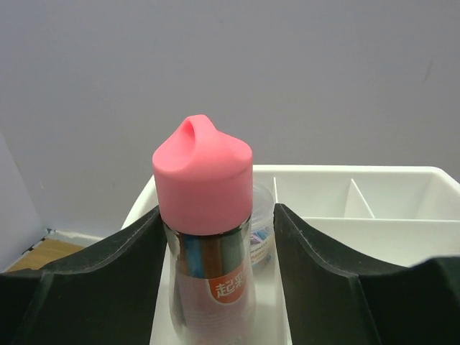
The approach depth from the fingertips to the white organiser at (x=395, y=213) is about 0.032 m.
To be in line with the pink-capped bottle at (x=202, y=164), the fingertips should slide 0.005 m to the left.
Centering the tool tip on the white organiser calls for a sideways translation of 0.131 m to the right.
